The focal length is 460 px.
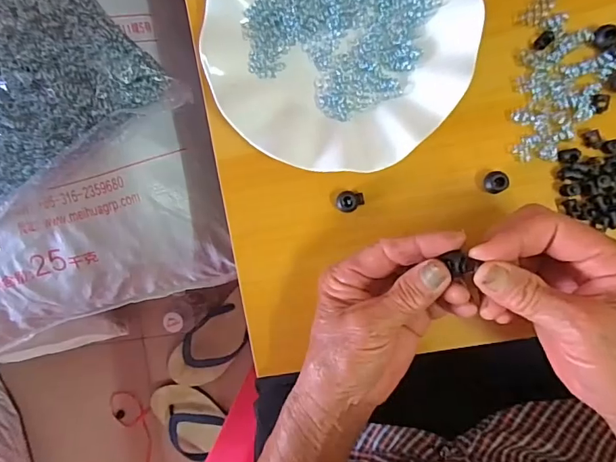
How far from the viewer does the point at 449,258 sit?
0.910 feet

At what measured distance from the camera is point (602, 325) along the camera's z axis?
0.798 feet

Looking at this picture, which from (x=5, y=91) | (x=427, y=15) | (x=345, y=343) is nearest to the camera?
(x=345, y=343)

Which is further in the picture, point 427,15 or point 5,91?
point 5,91

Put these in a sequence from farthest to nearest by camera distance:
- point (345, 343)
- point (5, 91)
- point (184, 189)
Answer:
point (184, 189) > point (5, 91) > point (345, 343)

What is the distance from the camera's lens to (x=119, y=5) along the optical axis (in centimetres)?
43.8

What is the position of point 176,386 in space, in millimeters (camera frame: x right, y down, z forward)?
(-245, 286, 840)

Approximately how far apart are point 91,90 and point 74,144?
0.050 meters

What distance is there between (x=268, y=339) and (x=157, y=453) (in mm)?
680

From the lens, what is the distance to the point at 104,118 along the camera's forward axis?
15.61 inches

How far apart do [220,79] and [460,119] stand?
17.6cm

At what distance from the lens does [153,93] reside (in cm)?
41.5

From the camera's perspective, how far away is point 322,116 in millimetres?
330

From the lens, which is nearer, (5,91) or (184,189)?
(5,91)

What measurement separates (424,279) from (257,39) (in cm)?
20.2

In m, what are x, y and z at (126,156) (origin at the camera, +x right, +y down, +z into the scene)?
(-0.174, -0.072, 0.424)

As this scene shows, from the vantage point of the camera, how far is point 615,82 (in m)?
0.319

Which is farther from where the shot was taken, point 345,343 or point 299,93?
point 299,93

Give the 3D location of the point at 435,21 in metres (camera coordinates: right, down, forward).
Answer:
(0.085, -0.142, 0.316)

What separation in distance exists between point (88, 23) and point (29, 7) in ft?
0.159

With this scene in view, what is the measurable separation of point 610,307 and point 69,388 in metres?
0.954

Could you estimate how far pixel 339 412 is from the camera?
29.9cm

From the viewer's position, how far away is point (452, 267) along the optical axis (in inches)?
10.87
